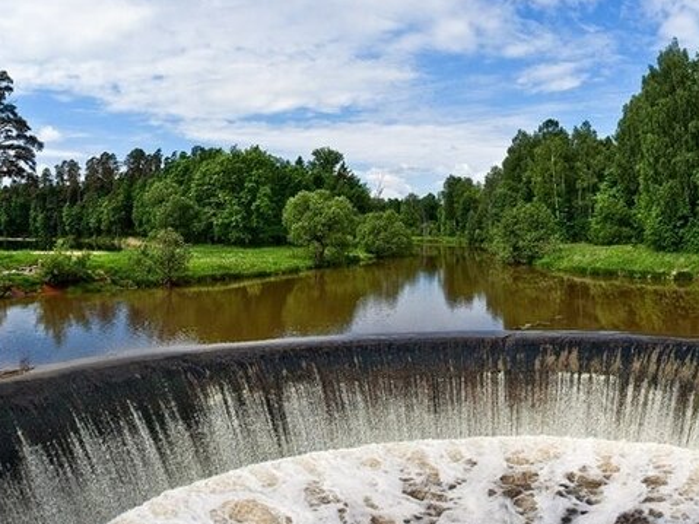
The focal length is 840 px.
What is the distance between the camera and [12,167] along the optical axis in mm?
53188

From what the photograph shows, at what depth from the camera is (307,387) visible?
1552cm

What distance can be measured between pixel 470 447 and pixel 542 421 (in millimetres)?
1472

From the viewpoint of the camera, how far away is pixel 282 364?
51.2 ft

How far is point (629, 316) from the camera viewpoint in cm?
2812

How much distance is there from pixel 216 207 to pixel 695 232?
4394 cm

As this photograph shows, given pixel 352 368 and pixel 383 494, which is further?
pixel 352 368

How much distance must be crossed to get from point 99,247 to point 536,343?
54.4m

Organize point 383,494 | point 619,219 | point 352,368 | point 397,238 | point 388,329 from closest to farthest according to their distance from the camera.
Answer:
1. point 383,494
2. point 352,368
3. point 388,329
4. point 619,219
5. point 397,238

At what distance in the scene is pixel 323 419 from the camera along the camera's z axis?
15429 millimetres

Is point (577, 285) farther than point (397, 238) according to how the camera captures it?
No

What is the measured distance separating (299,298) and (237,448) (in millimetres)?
24511

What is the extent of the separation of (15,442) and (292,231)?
48458mm

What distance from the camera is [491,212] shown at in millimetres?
78101

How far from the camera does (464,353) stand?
16.1 metres

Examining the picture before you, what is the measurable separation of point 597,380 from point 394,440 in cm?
387

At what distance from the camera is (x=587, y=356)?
15.4 meters

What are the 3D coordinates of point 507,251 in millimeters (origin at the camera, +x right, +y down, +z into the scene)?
(10887, -670, 57171)

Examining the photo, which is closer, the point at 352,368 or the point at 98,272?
the point at 352,368

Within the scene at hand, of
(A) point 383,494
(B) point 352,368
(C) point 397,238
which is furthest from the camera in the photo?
(C) point 397,238

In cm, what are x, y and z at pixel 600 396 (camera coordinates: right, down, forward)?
(461, 250, 1504)

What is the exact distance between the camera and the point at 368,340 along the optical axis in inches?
651

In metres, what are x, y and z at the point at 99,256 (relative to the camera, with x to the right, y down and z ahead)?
(-13.08, -0.44, 50.00)
